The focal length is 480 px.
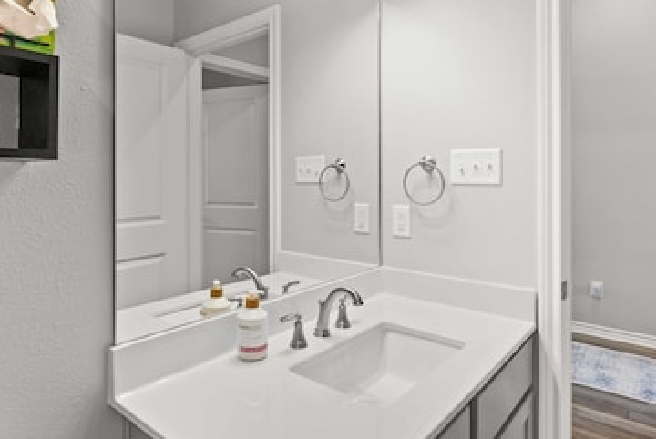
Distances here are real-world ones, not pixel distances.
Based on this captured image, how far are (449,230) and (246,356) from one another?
2.81 feet

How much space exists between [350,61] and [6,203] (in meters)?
1.26

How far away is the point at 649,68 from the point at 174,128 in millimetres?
3522

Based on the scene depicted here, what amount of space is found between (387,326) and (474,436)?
50 centimetres

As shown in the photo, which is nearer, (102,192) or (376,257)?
(102,192)

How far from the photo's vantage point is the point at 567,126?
1.48m

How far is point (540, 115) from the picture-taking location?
1.47 metres

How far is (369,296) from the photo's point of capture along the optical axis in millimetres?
1831

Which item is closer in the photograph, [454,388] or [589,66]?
[454,388]

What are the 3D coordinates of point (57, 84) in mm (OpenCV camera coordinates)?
(-484, -242, 842)

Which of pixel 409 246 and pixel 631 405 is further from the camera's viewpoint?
pixel 631 405

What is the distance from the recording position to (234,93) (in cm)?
138

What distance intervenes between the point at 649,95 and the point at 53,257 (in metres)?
3.83

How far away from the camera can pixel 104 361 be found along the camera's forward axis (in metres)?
1.04

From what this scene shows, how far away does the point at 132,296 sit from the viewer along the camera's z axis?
1101 mm

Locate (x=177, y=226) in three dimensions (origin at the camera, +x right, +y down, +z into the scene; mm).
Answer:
(-380, 17, 1210)

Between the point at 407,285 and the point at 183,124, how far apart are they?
1.03 metres

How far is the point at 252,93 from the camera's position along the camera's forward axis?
56.7 inches

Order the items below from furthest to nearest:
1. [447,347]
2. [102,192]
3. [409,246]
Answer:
1. [409,246]
2. [447,347]
3. [102,192]

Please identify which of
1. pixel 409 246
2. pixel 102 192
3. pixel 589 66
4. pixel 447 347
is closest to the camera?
pixel 102 192

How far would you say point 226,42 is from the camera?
1.34 m

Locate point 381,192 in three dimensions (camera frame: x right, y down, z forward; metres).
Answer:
(0.21, -0.11, 1.89)

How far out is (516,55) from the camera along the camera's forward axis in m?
1.52
